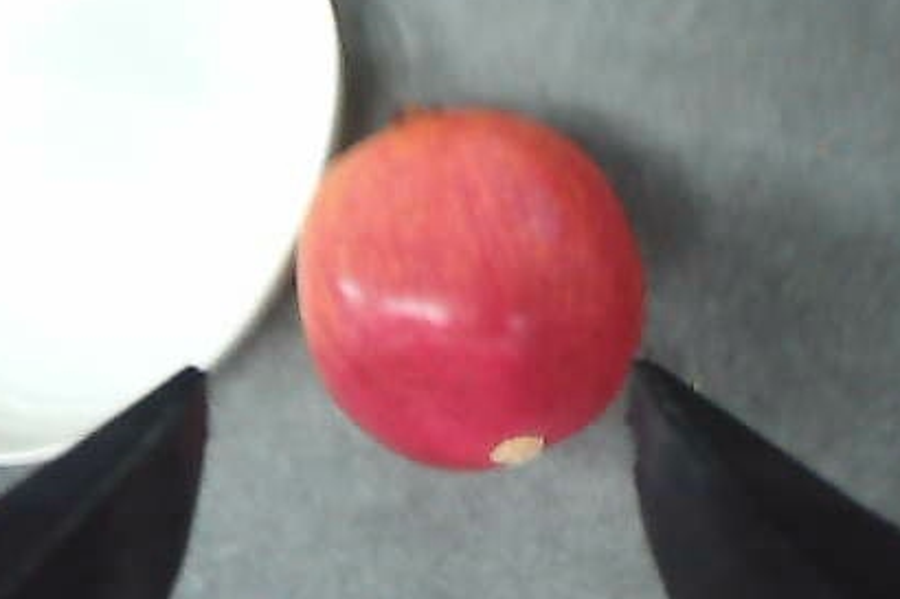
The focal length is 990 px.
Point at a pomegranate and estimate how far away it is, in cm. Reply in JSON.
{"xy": [470, 273], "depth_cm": 19.2}
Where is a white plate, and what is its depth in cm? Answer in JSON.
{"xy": [95, 119], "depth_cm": 34.9}
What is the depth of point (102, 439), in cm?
10.3
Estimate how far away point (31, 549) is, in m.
0.081
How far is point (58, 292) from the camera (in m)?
0.328
